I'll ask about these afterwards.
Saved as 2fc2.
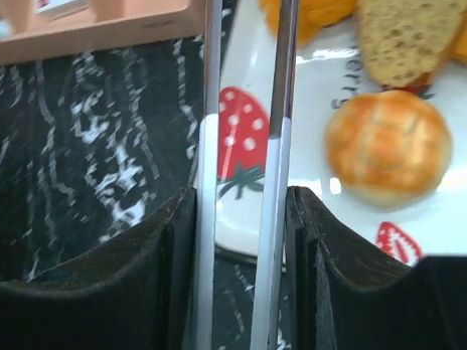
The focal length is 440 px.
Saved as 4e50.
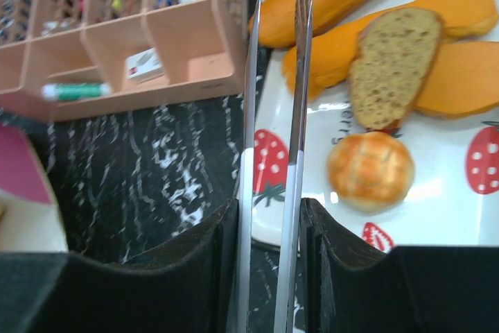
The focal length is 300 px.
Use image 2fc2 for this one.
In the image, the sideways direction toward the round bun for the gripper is right.
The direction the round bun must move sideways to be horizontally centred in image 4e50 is left.
